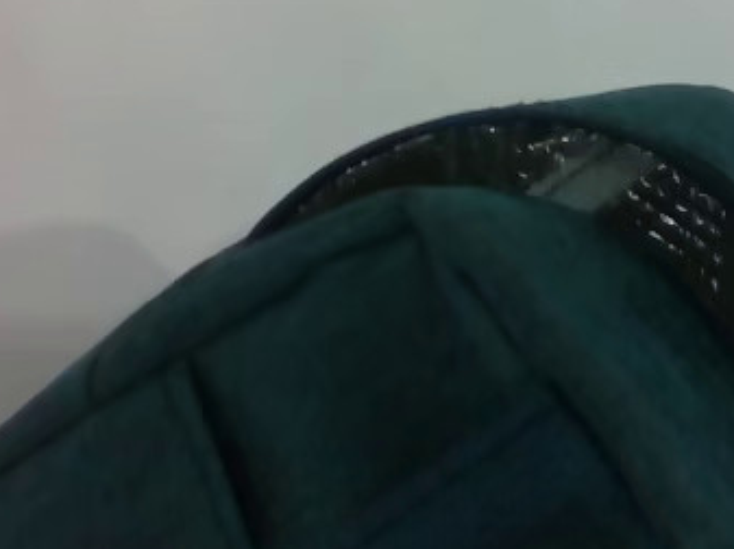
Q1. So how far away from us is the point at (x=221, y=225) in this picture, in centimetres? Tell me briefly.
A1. 38.9 cm from the camera.

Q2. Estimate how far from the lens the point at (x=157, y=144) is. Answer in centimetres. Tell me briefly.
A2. 39.0 cm or so.

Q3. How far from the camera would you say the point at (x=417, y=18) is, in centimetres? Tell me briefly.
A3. Roughly 48.0 cm from the viewpoint.

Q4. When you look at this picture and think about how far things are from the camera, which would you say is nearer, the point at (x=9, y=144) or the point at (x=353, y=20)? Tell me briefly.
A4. The closer one is the point at (x=9, y=144).

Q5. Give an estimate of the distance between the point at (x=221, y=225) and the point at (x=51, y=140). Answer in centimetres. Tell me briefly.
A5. That's roughly 5.2 cm.

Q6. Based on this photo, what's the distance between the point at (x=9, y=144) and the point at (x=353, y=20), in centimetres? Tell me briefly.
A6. ~14.3 cm

